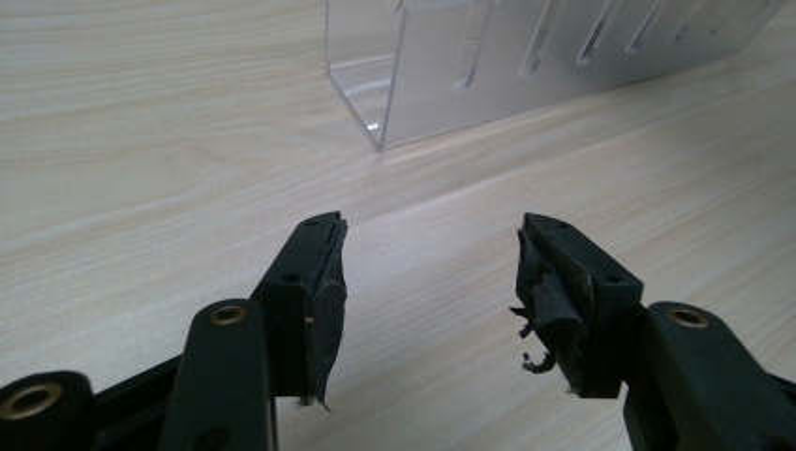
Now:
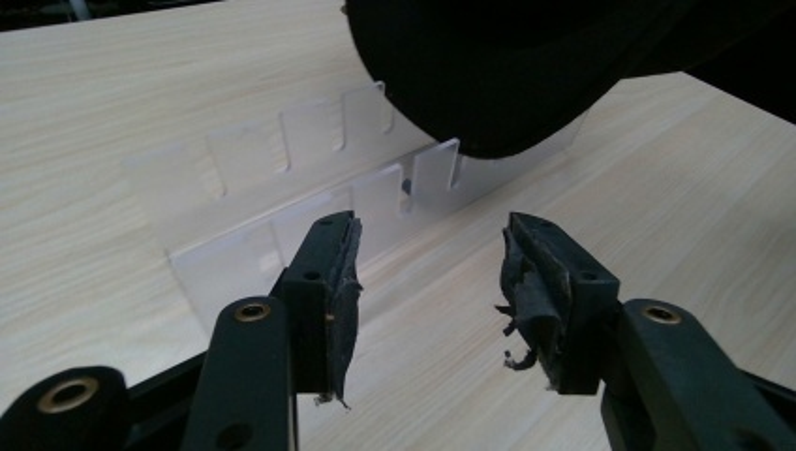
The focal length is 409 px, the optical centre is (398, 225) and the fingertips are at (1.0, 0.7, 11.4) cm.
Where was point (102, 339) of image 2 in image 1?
[268, 123]
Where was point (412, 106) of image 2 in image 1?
out of view
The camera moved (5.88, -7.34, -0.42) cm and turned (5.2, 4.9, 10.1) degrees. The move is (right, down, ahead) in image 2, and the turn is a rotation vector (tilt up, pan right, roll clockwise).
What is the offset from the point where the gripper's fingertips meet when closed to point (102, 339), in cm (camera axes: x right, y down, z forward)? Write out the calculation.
In image 1: (268, 123)
Lens distortion: small
With the camera's turn undone = (268, 123) rotated by (-5.2, -4.9, -10.1) degrees = (218, 186)
Parallax in y = 186 − 339 = -153 px
Pixels from centre = 186 − 225 = -39 px
Depth = (focal length × move down − pixels from centre × move ahead) / parallax = (409 × (-7.34) − (-39) × (-0.42)) / (-153) = (-3002.06 − 16.38) / (-153) = -3018.44 / (-153) = 19.7 cm
Right of the camera = (x − centre x) × depth / focal length = (102 − 398) × 19.7 / 409 = -14.3 cm
Down from the camera = (y − centre y) × depth / focal length = (339 − 225) × 19.7 / 409 = 5.5 cm
From the fingertips = (right, down, depth) − fingertips = (-14.3, 5.5, 19.7) − (1.0, 0.7, 11.4) = (-15.3, 4.8, 8.3) cm
Between the fingers? no
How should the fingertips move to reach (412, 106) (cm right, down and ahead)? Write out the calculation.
In image 1: out of view, so can't triangulate
Estimated depth ≈ 23.6 cm
Right of the camera = (x − centre x) × depth / focal length = (412 − 398) × 23.6 / 409 = 0.8 cm
Down from the camera = (y − centre y) × depth / focal length = (106 − 225) × 23.6 / 409 = -6.9 cm
From the fingertips = (right, down, depth) − fingertips = (0.8, -6.9, 23.6) − (1.0, 0.7, 11.4) = (-0.2, -7.6, 12.2) cm
Between the fingers? no
